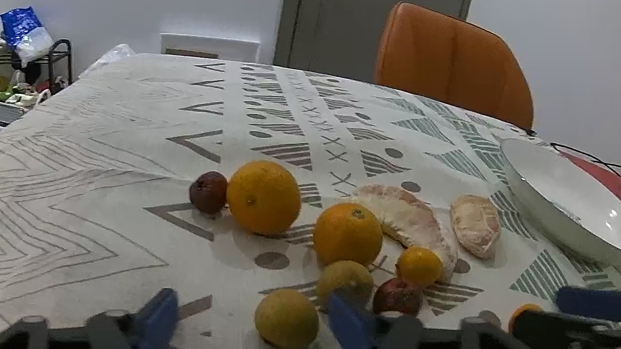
If I'm looking through this camera, how far away is the large orange @ [263, 198]?
(A) 138 mm
(B) 93 mm
(C) 204 mm
=> C
Let's figure out how wide the large orange @ [263, 198] is.
(A) 23 mm
(B) 41 mm
=> B
Is the dark red fruit @ [207, 194] farther from the camera than the green-yellow fruit @ [286, 318], or is it the other way around?
(A) the green-yellow fruit
(B) the dark red fruit
=> B
